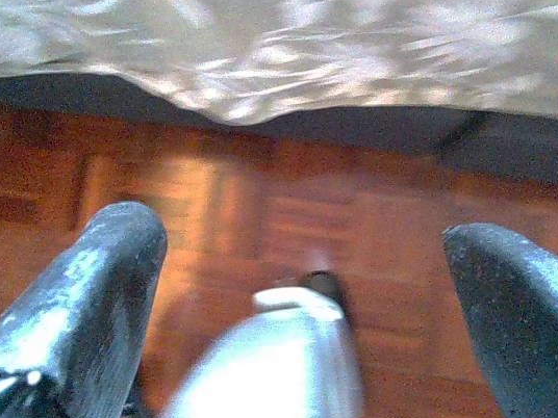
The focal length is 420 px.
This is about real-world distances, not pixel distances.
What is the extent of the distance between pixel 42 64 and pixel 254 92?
0.762ft

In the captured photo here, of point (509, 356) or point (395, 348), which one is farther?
point (395, 348)

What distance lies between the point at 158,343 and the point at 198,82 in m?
0.46

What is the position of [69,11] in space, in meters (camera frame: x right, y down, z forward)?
(-0.169, -0.159, 0.342)

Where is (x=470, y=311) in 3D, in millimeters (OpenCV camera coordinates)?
(43, 23, 92)

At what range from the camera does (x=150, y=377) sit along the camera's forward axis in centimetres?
68.8

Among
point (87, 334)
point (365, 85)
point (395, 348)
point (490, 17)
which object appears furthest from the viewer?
point (395, 348)

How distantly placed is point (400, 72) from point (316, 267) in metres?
0.37

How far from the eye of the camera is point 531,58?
1.077 ft

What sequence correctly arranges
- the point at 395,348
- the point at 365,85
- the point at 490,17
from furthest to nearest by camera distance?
1. the point at 395,348
2. the point at 365,85
3. the point at 490,17

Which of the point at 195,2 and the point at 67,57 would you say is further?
the point at 67,57

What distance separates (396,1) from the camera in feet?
0.95

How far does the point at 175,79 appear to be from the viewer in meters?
0.41

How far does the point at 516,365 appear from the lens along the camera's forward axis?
0.07 metres

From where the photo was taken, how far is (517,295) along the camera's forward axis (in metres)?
0.07

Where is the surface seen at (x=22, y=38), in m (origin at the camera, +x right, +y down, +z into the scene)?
(-0.236, -0.157, 0.394)

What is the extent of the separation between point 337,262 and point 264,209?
14.4 cm

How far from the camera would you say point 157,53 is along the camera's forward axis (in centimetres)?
37.7

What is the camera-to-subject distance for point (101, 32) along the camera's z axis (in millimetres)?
365

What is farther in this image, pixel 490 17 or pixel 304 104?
pixel 304 104

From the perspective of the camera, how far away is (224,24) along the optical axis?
0.33m

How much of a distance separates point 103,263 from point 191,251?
0.64 m

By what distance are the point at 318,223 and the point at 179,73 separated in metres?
0.35
